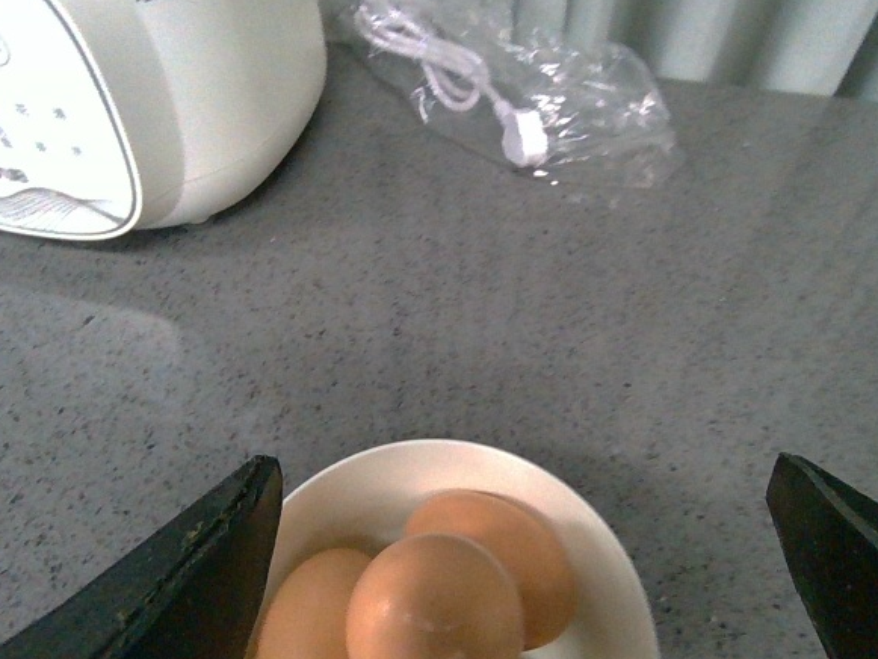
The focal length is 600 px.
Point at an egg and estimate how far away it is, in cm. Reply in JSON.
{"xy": [434, 624], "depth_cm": 12.6}
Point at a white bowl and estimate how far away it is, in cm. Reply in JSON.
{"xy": [357, 504], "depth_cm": 19.0}
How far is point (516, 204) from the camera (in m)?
0.356
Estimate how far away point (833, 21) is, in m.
0.434
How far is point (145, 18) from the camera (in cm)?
22.6
